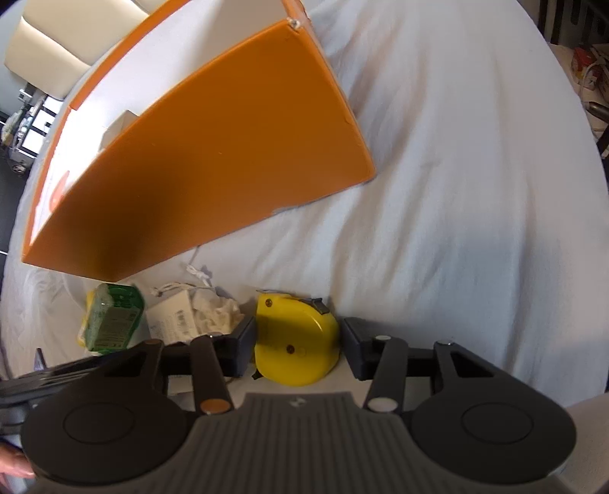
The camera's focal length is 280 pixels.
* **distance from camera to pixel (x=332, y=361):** 127 millimeters
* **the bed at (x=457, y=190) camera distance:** 142 millimeters
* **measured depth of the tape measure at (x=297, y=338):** 129 millimeters
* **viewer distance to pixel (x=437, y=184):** 147 millimeters
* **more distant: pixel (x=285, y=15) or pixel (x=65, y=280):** pixel (x=65, y=280)
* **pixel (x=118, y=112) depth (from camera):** 274 millimeters
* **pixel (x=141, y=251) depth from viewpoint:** 197 millimeters
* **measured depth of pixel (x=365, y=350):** 95 millimeters
